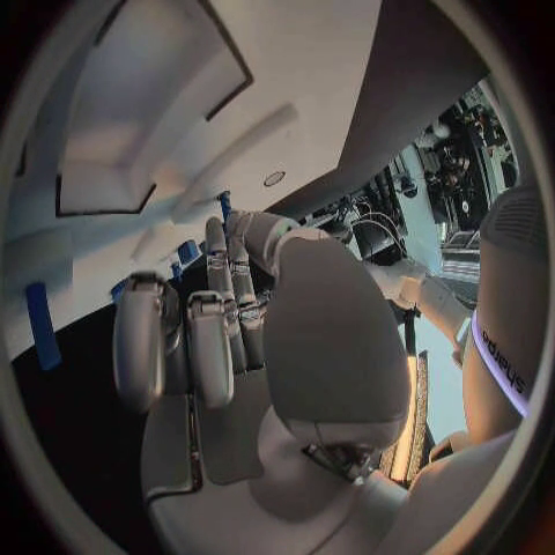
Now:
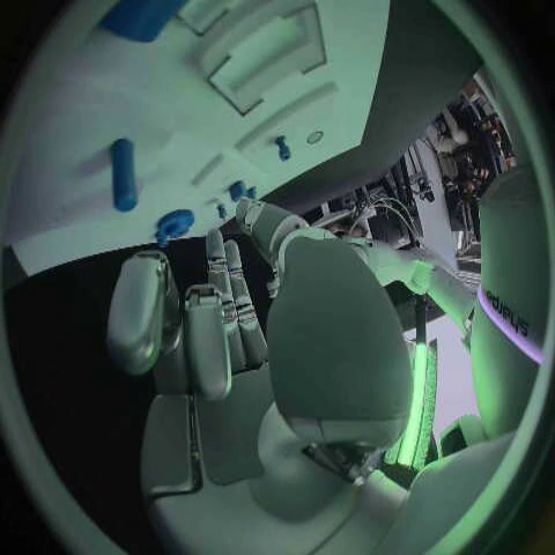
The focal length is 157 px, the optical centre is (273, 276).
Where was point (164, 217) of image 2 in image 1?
[119, 286]
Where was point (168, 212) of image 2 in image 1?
[120, 282]
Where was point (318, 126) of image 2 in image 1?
[277, 166]
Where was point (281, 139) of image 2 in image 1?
[223, 195]
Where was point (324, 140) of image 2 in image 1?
[287, 178]
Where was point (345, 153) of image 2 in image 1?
[319, 178]
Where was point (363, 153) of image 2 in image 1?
[339, 173]
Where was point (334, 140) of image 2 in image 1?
[302, 172]
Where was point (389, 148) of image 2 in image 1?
[371, 163]
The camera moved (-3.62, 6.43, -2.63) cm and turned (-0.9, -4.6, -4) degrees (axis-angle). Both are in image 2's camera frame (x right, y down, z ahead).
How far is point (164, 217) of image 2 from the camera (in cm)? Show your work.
Match in image 1: (119, 286)
Lens distortion: too large to triangulate
Depth: about 19.5 cm
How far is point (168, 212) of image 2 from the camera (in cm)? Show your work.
Match in image 1: (120, 282)
Lens distortion: too large to triangulate
Depth: about 18.8 cm
